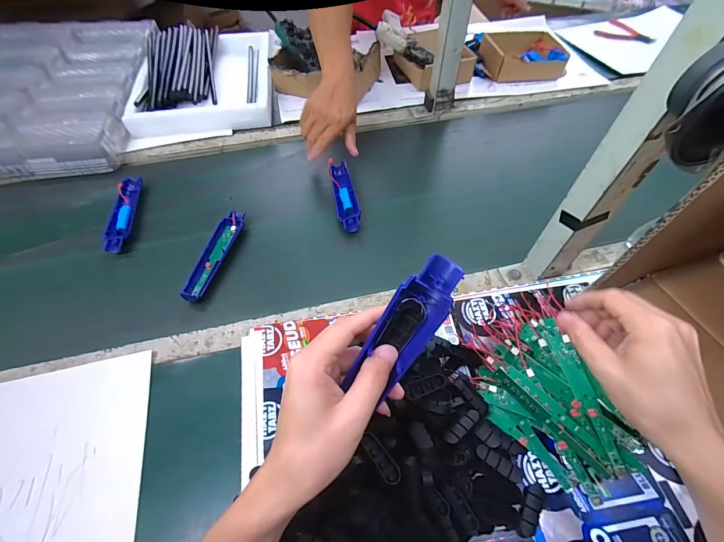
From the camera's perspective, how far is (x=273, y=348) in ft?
1.457

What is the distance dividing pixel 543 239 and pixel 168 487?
1.791ft

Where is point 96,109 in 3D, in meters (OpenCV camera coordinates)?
(-0.549, -0.334, 0.717)

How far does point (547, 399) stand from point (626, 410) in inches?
4.69

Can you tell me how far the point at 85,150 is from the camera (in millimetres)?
665

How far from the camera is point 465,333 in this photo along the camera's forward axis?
1.496 feet

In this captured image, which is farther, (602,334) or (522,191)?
(522,191)

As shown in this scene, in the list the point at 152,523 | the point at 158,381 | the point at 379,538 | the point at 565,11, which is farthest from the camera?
the point at 565,11

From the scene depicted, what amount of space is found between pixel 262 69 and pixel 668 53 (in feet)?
2.537

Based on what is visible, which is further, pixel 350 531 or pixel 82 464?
pixel 82 464

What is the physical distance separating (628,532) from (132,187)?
84.7 centimetres

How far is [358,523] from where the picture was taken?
12.00 inches

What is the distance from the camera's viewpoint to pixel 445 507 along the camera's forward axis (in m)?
0.318

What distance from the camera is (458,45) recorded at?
0.658 m

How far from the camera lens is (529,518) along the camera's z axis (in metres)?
0.339

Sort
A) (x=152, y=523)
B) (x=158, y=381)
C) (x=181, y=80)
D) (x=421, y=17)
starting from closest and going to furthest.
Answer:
1. (x=152, y=523)
2. (x=158, y=381)
3. (x=181, y=80)
4. (x=421, y=17)

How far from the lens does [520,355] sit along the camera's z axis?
0.401m

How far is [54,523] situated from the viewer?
1.170 ft

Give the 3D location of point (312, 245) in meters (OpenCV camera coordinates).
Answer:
(-0.087, -0.045, 0.615)

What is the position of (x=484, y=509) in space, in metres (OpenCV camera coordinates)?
(0.119, 0.231, 0.335)

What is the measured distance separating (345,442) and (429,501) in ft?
0.502

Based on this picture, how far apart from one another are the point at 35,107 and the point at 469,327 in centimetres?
99.0
